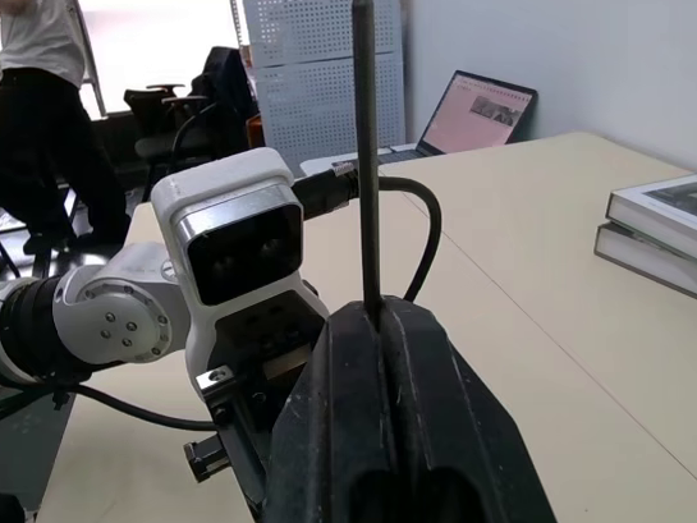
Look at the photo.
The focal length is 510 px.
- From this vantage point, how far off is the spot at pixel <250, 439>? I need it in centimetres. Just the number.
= 17.6
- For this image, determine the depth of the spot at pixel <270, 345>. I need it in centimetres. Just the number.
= 19.6
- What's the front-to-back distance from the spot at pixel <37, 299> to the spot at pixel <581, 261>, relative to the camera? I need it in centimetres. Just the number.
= 25.0
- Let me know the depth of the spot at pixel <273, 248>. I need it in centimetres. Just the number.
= 17.7
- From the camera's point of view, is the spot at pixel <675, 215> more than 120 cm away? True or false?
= false
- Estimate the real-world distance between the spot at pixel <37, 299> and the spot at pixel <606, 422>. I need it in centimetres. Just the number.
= 36.4
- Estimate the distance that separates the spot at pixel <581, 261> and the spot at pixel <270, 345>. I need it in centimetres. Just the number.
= 42.6
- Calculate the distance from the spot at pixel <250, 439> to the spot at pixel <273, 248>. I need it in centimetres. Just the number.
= 6.8
